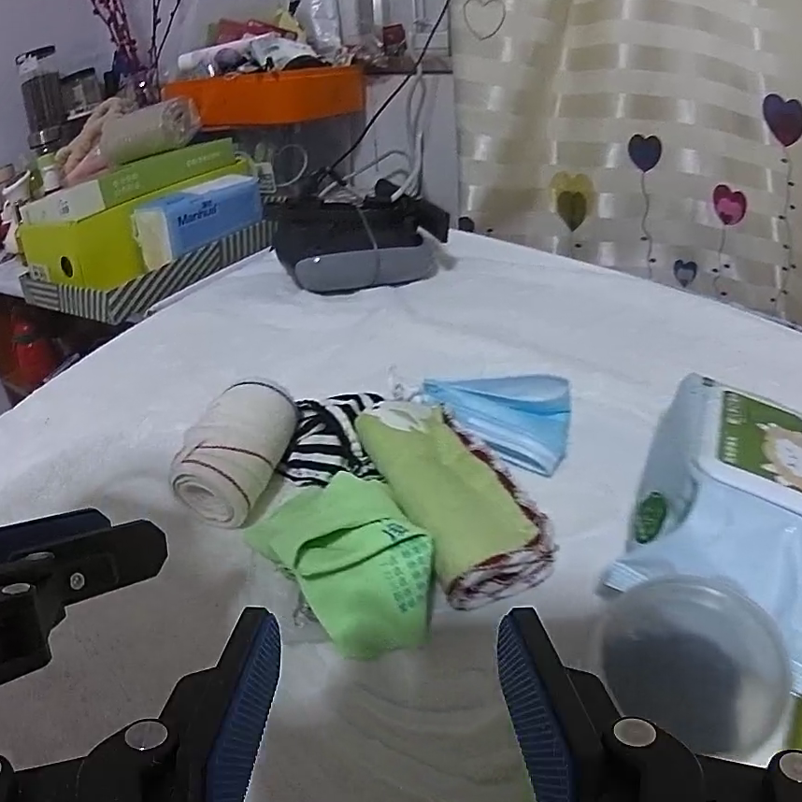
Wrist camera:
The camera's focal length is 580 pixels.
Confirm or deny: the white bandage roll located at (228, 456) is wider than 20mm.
yes

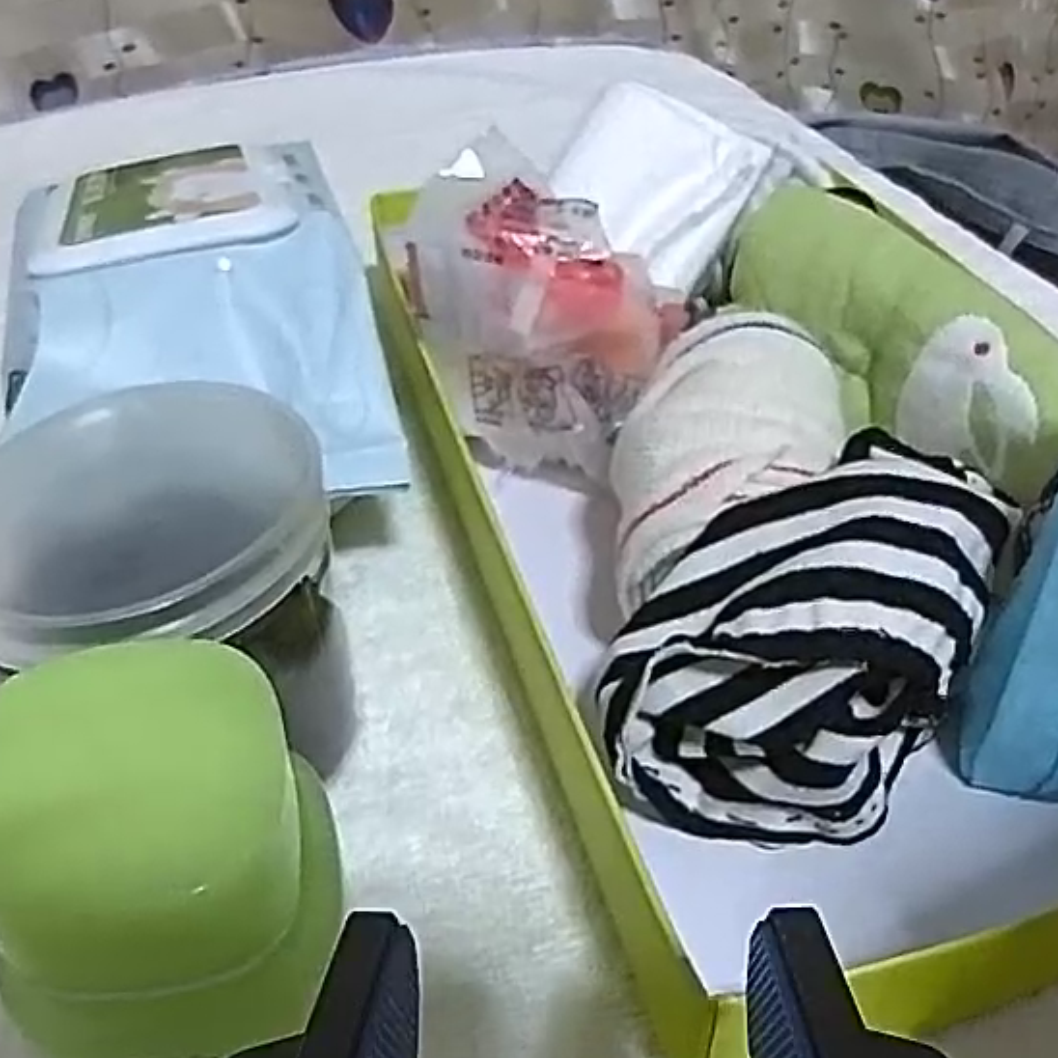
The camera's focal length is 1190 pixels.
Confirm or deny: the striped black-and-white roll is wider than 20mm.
yes

